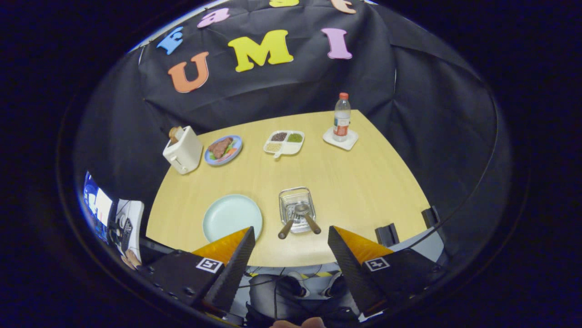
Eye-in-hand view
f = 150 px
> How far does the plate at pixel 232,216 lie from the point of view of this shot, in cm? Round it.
39
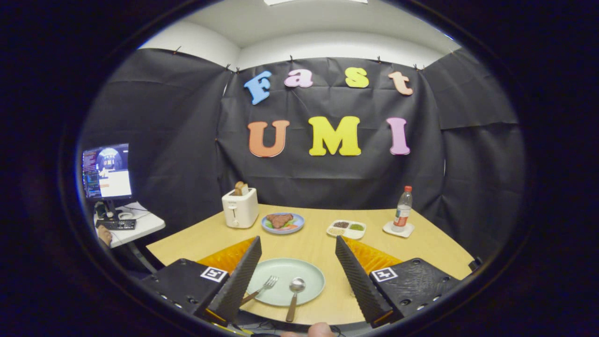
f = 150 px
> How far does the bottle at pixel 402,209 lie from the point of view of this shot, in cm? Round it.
50
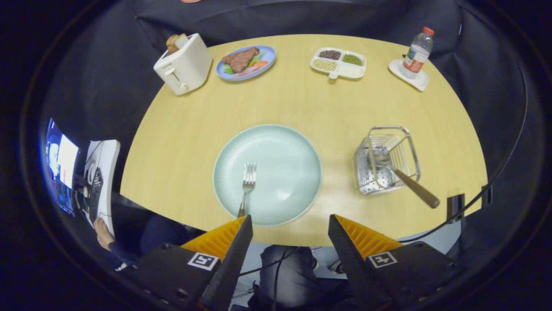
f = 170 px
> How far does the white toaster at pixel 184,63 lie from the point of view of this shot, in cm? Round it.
35
